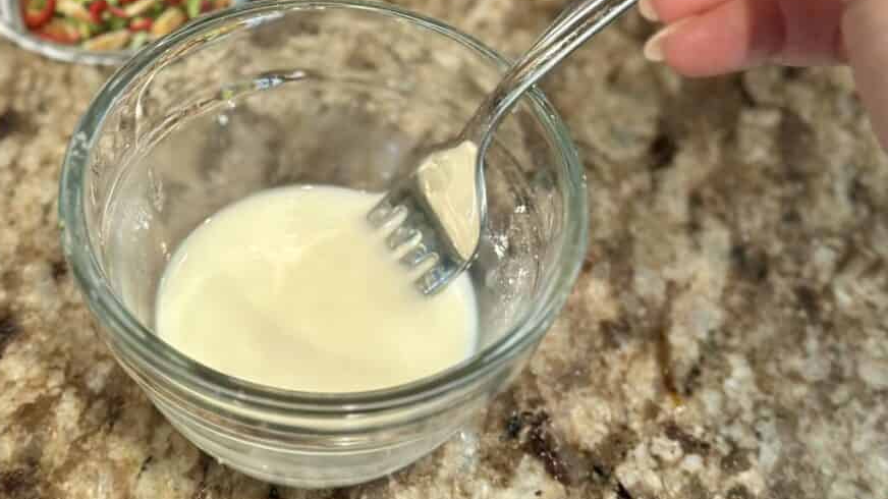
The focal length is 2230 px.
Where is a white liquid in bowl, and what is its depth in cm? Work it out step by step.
Pixel: (310, 297)
Opposite edges: (168, 270), (476, 332)
Size in the image = √((476 - 168)² + (332 - 270)²) = 314 px
True size ≈ 6.6 cm
Distance from the camera = focal length · true size / size in the image = 2230 · 6.6 / 314 = 46.9 cm
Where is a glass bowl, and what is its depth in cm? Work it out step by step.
Pixel: (322, 136)
Opposite edges: (71, 145), (568, 286)
Size in the image = √((568 - 71)² + (286 - 145)²) = 517 px
True size ≈ 11.1 cm
Distance from the camera = focal length · true size / size in the image = 2230 · 11.1 / 517 = 47.9 cm
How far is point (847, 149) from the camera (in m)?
0.54
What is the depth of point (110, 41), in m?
0.53
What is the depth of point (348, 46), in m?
0.50
